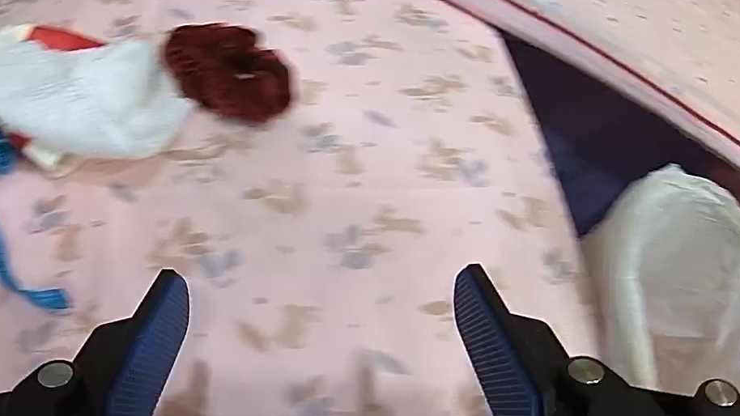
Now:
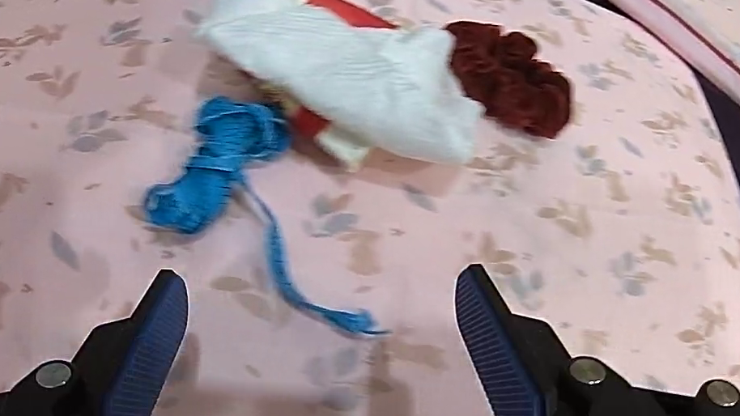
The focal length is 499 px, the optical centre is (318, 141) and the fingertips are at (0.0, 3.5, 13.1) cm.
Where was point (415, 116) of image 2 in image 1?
[81, 121]
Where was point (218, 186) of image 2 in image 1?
out of view
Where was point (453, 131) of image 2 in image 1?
[116, 130]
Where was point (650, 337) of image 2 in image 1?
[378, 311]
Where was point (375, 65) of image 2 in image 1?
[58, 83]
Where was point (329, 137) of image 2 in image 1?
[34, 149]
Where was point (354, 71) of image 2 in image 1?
[39, 92]
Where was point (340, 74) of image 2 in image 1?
[28, 96]
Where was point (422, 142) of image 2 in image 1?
[90, 143]
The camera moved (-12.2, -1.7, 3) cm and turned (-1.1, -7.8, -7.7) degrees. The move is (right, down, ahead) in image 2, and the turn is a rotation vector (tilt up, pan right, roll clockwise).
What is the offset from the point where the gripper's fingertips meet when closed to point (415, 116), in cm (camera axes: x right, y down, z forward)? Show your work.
In image 1: (81, 121)
Lens distortion: too large to triangulate
Depth ~ 20.2 cm
Right of the camera = (x - centre x) * depth / focal length = (415 - 318) * 20.2 / 499 = 3.9 cm
Down from the camera = (y - centre y) * depth / focal length = (116 - 141) * 20.2 / 499 = -1.0 cm
From the fingertips = (right, down, depth) - fingertips = (3.9, -1.0, 20.2) - (0.0, 3.5, 13.1) = (3.9, -4.5, 7.1) cm
Between the fingers? no
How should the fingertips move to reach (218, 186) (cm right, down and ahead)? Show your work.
In image 1: out of view, so can't triangulate
Depth ~ 20.4 cm
Right of the camera = (x - centre x) * depth / focal length = (218 - 318) * 20.4 / 499 = -4.1 cm
Down from the camera = (y - centre y) * depth / focal length = (186 - 141) * 20.4 / 499 = 1.8 cm
From the fingertips = (right, down, depth) - fingertips = (-4.1, 1.8, 20.4) - (0.0, 3.5, 13.1) = (-4.1, -1.7, 7.3) cm
Between the fingers? no
